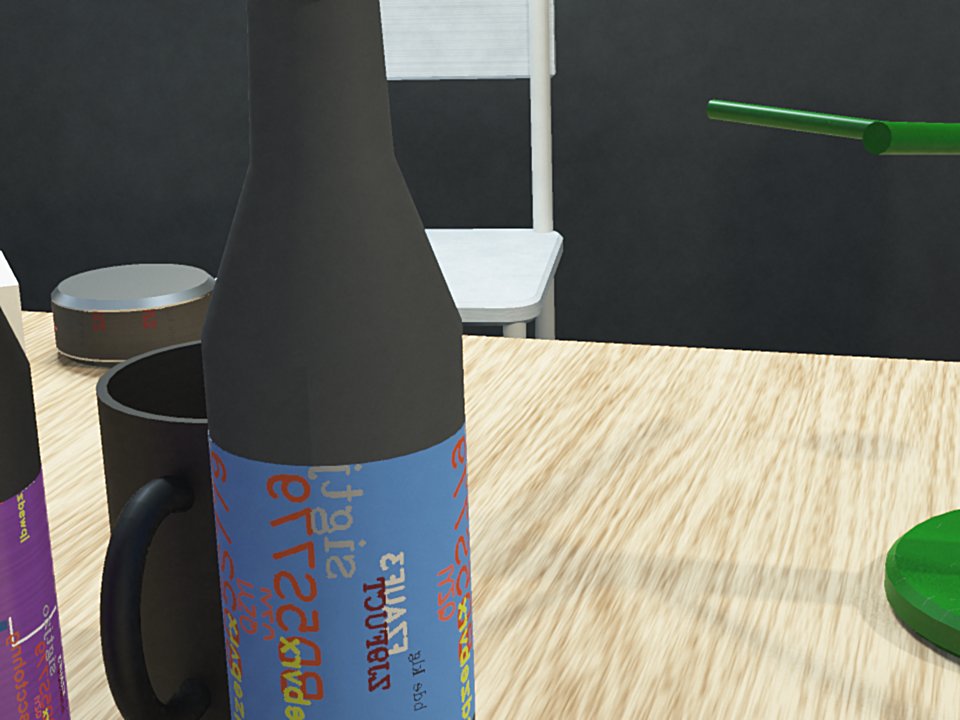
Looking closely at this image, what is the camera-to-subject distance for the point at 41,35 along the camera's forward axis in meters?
3.128

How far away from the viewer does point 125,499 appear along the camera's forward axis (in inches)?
17.51

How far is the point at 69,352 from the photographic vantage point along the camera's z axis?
2.758 feet

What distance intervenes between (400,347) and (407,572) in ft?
0.171

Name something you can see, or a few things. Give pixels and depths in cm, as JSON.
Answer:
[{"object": "can", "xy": [129, 311], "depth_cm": 82.3}]

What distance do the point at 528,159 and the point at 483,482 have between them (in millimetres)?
2447

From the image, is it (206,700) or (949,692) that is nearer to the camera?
(206,700)

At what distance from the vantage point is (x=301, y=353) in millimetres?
353

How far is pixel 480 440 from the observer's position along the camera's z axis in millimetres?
715

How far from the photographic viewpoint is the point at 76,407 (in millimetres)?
775

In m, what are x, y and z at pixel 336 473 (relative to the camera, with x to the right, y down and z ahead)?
(-0.031, 0.025, 0.360)

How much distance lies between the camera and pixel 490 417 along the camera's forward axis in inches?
29.27

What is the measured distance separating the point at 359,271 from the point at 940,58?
2753 mm

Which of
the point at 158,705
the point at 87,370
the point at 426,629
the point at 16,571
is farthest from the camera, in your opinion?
the point at 87,370

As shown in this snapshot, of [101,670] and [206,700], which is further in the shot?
[101,670]

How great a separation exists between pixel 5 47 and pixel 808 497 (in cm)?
278.2

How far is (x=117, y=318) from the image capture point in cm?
82.4

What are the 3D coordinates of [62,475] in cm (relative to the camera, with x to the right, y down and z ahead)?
(-17.3, 4.8, 68.9)
